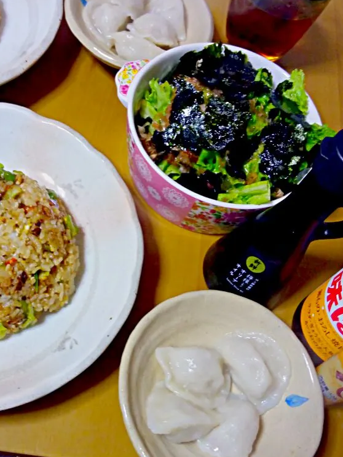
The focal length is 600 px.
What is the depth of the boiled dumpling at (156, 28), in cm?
52.7
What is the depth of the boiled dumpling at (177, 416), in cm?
37.1
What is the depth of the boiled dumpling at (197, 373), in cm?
38.4
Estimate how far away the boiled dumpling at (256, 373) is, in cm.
39.5
